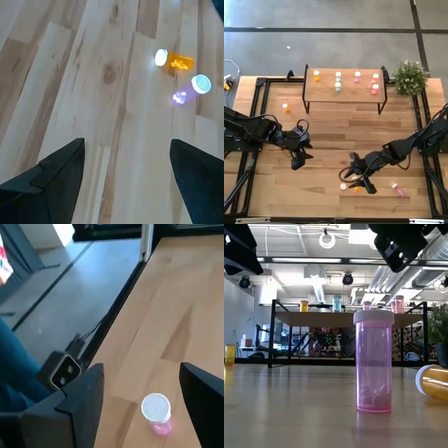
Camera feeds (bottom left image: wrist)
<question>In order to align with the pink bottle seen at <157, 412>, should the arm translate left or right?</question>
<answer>Right for the pink bottle seen at <157, 412>.</answer>
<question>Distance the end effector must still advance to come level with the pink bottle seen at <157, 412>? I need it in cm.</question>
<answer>About 4.6 cm, forward only.</answer>
